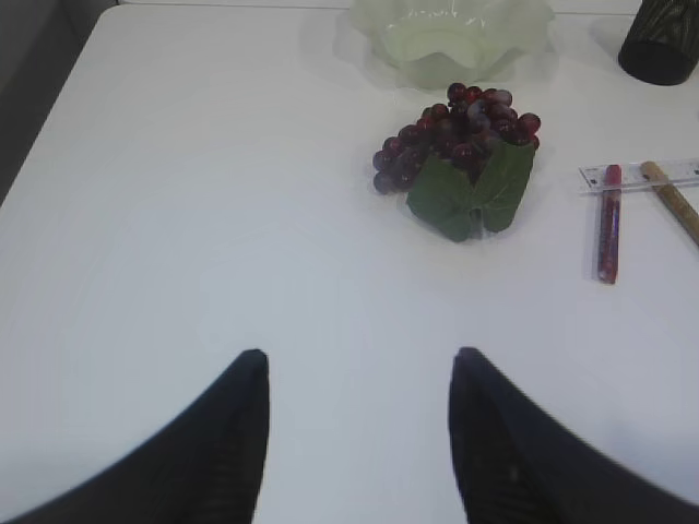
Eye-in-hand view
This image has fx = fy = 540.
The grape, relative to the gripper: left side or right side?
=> right
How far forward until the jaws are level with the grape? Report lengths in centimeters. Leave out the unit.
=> 37.8
